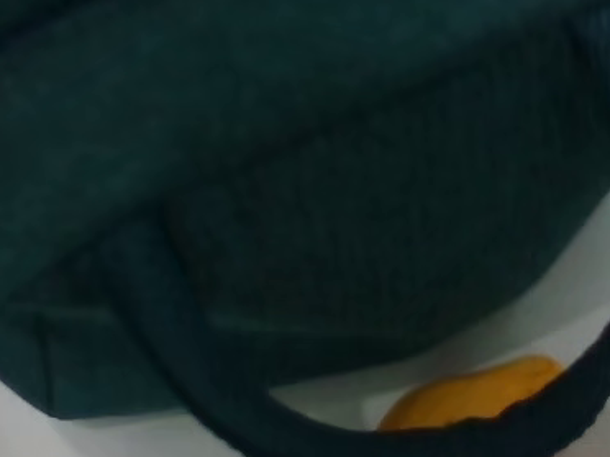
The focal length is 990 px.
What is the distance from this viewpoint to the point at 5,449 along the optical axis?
34.9cm

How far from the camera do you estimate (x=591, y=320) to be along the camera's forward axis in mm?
366

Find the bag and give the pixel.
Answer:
[236, 53]

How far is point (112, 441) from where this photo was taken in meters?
0.35

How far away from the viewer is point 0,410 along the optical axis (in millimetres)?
358

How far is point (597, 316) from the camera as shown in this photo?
1.203ft

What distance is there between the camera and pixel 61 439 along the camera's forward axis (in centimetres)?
35.0

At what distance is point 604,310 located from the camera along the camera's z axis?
368 mm

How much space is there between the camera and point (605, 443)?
1.101 ft
